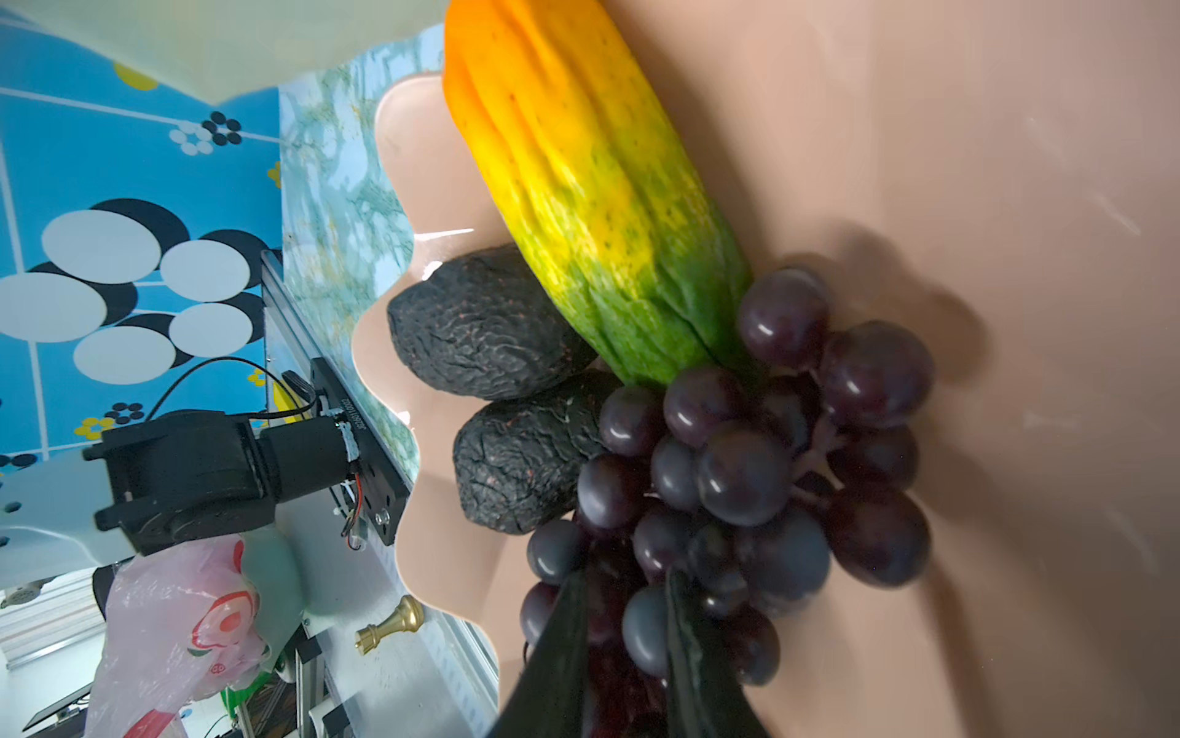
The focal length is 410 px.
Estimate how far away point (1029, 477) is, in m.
0.07
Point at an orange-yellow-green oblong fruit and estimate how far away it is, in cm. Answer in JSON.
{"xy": [616, 224], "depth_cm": 8.8}
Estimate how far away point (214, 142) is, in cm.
45.1
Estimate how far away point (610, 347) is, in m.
0.11
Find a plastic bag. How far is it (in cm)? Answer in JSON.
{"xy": [182, 649], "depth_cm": 50.0}
